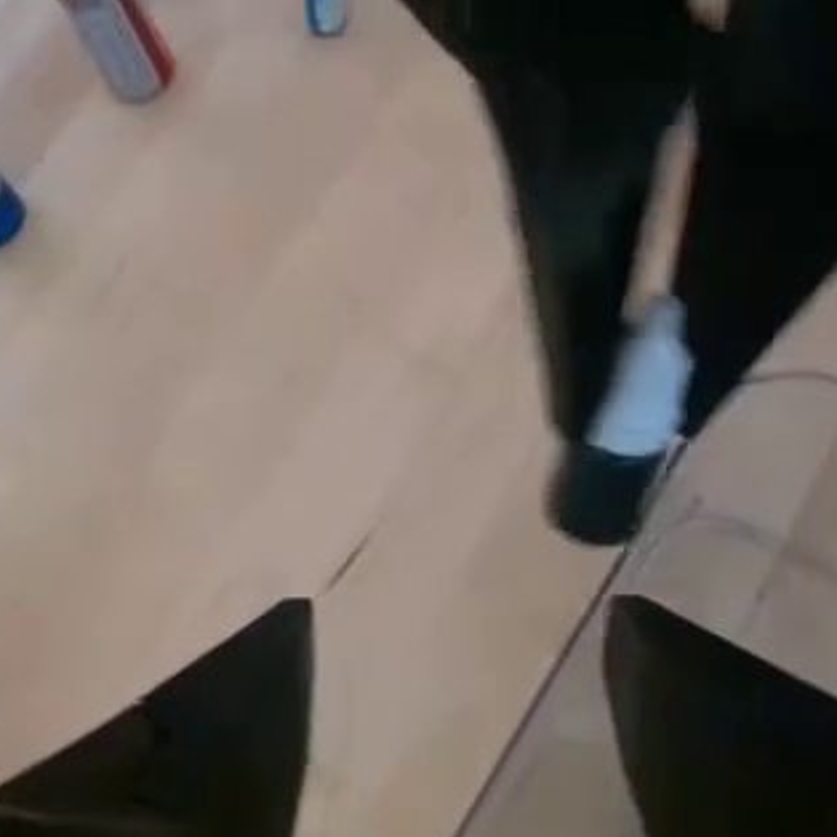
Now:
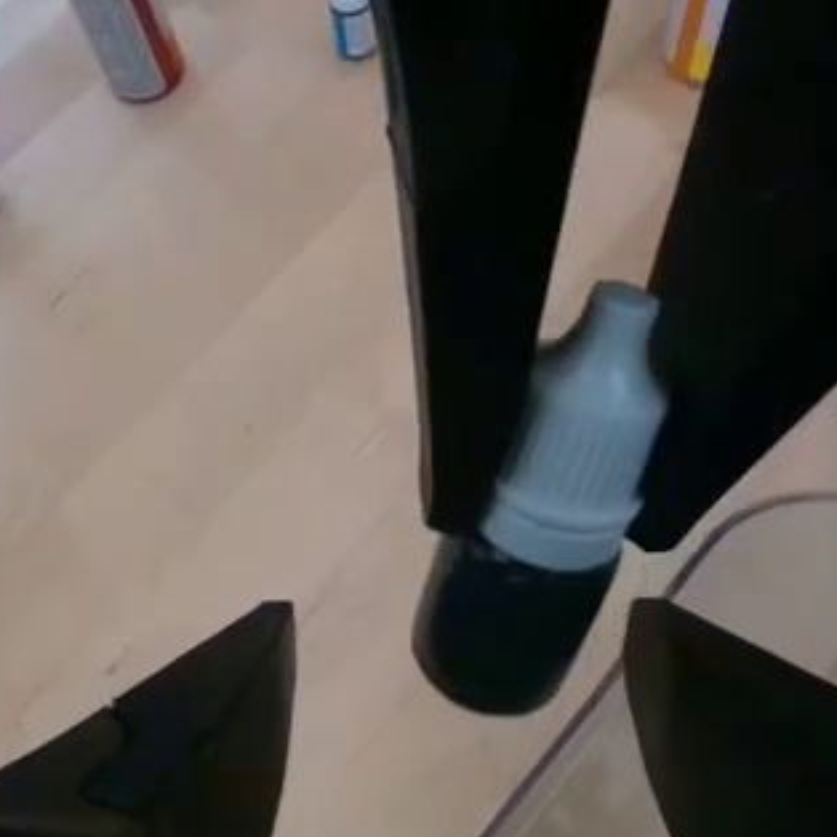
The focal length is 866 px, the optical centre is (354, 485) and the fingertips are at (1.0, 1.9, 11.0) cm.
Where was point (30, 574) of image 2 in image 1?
[130, 531]
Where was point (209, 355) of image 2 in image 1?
[245, 322]
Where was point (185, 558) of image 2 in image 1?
[259, 499]
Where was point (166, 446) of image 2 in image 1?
[224, 407]
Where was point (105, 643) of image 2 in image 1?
[206, 580]
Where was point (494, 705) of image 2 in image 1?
[598, 536]
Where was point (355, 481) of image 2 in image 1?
[393, 412]
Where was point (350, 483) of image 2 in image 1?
[389, 415]
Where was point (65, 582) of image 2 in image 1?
[161, 534]
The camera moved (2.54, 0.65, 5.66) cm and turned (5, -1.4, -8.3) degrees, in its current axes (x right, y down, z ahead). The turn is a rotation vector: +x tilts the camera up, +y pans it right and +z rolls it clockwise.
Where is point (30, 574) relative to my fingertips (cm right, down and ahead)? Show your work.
Match in image 1: (130, 531)
Lens distortion: small
Corrected for the turn = (130, 531) rotated by (-5, 1.4, 8.3) degrees = (141, 575)
Disparity in x = 141 - 30 = 111 px
Pixels from centre = 141 - 354 = -213 px
Depth = (focal length * move right - pixels from centre * move ahead) / disparity = (866 * 2.54 - (-213) * 5.66) / 111 = (2199.64 - (-1205.58)) / 111 = 3405.22 / 111 = 30.7 cm
Right of the camera = (x - centre x) * depth / focal length = (30 - 354) * 30.7 / 866 = -11.5 cm
Down from the camera = (y - centre y) * depth / focal length = (574 - 485) * 30.7 / 866 = 3.2 cm
From the fingertips = (right, down, depth) - fingertips = (-11.5, 3.2, 30.7) - (1.0, 1.9, 11.0) = (-12.5, 1.3, 19.7) cm
Would closing now pinch that exact spot? no
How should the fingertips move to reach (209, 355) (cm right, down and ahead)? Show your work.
Match in image 1: (245, 322)
Lens distortion: small
Corrected for the turn = (245, 322) rotated by (-5, 1.4, 8.3) degrees = (287, 387)
Disparity in x = 287 - 209 = 78 px
Pixels from centre = 287 - 354 = -67 px
Depth = (focal length * move right - pixels from centre * move ahead) / disparity = (866 * 2.54 - (-67) * 5.66) / 78 = (2199.64 - (-379.22)) / 78 = 2578.86 / 78 = 33.1 cm
Right of the camera = (x - centre x) * depth / focal length = (209 - 354) * 33.1 / 866 = -5.5 cm
Down from the camera = (y - centre y) * depth / focal length = (355 - 485) * 33.1 / 866 = -5.0 cm
From the fingertips = (right, down, depth) - fingertips = (-5.5, -5.0, 33.1) - (1.0, 1.9, 11.0) = (-6.5, -6.9, 22.1) cm
Would closing now pinch that exact spot? no
